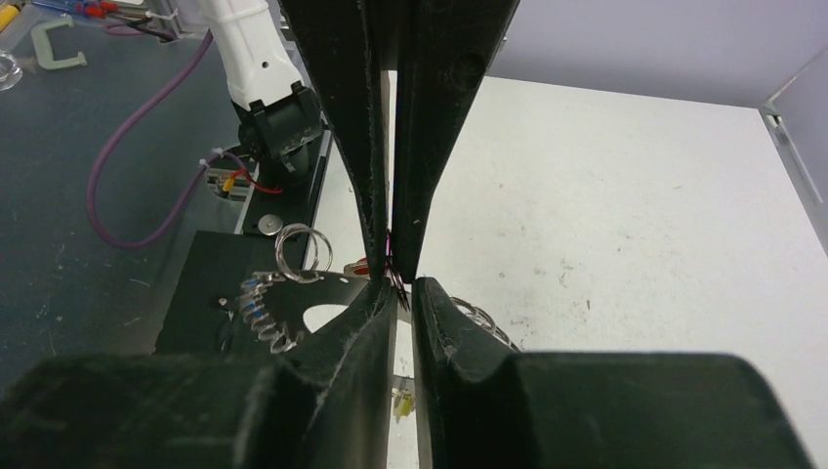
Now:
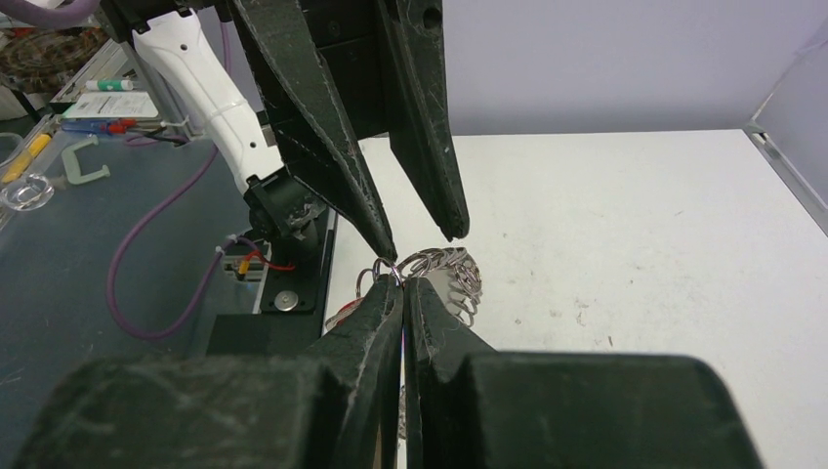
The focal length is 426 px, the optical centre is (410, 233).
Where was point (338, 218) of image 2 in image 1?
[332, 145]
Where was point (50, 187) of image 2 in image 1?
[18, 68]
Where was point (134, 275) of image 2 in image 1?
[110, 178]
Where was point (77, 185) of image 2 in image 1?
[49, 70]
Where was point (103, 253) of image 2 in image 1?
[78, 150]
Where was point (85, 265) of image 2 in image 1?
[57, 160]
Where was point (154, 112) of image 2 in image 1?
[139, 0]
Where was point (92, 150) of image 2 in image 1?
[66, 33]
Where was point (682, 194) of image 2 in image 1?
[684, 169]
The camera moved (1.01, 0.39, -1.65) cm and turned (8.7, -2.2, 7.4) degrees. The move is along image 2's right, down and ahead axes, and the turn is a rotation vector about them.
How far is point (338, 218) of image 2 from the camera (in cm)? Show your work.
Same point in image 1: (332, 145)
Lens distortion: small
With the camera's turn undone = (332, 145) rotated by (-8.7, 2.2, -7.4) degrees = (344, 220)
Disparity in x = 344 - 338 = 6 px, too small to triangulate
Estimated depth ~ 63.7 cm
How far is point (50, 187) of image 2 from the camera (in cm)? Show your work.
Same point in image 1: (18, 68)
Lens distortion: small
With the camera's turn undone = (18, 68) rotated by (-8.7, 2.2, -7.4) degrees = (48, 189)
Disparity in x = 48 - 50 = -2 px, too small to triangulate
Estimated depth ~ 68.1 cm
